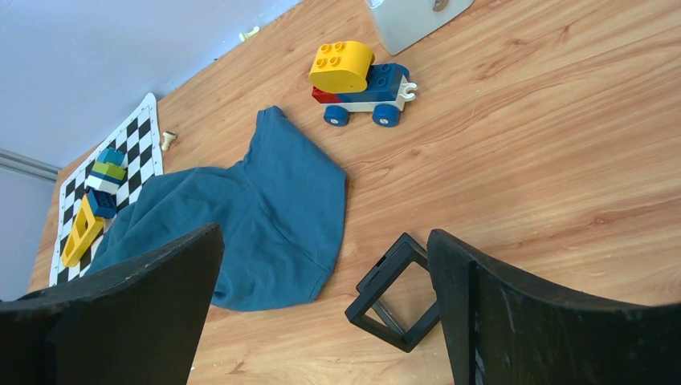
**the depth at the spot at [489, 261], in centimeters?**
10.1 cm

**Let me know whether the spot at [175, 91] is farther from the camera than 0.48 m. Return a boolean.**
True

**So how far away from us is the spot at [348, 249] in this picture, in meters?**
0.345 m

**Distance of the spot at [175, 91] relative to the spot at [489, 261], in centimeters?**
68.9 cm

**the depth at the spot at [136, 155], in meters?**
0.647 m

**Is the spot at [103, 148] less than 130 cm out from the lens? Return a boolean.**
True

